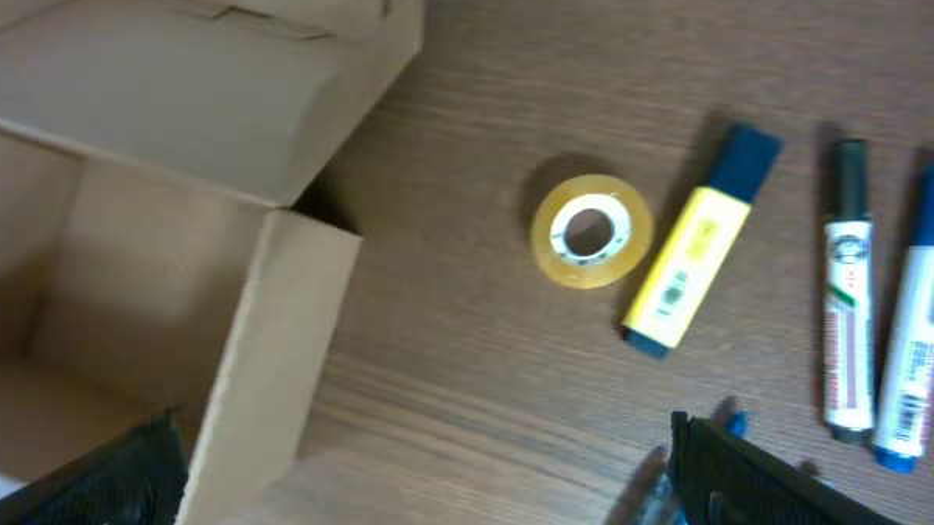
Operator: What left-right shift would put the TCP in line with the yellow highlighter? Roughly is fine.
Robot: right 13 centimetres
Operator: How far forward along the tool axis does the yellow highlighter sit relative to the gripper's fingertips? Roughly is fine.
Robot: 15 centimetres
